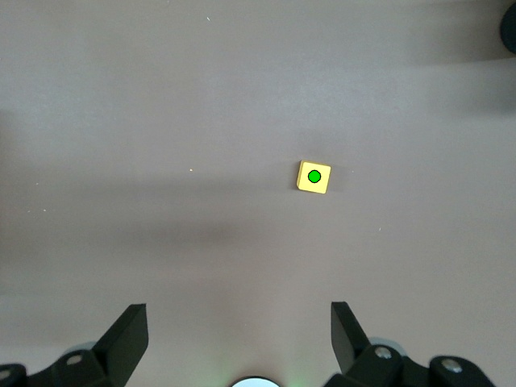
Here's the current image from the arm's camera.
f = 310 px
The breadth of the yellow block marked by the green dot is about 55 millimetres.
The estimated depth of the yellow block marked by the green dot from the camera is 559 millimetres.
